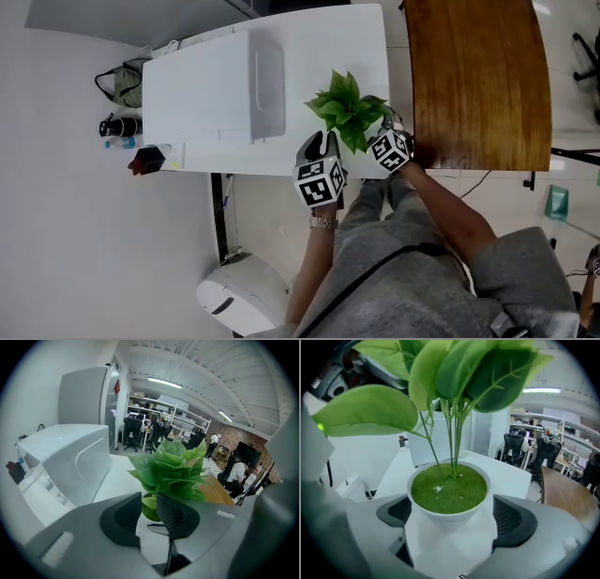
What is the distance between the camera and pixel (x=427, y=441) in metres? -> about 0.292 meters
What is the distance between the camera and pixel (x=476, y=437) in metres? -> about 0.694 meters
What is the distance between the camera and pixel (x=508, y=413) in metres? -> about 1.860 meters
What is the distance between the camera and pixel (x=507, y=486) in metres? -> about 0.189 meters
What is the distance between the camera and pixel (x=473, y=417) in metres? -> about 0.591 meters
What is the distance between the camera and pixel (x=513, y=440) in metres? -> about 1.290 meters
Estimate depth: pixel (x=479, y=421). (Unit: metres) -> about 0.655 meters
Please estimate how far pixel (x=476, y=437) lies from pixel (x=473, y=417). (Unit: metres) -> about 0.207 meters
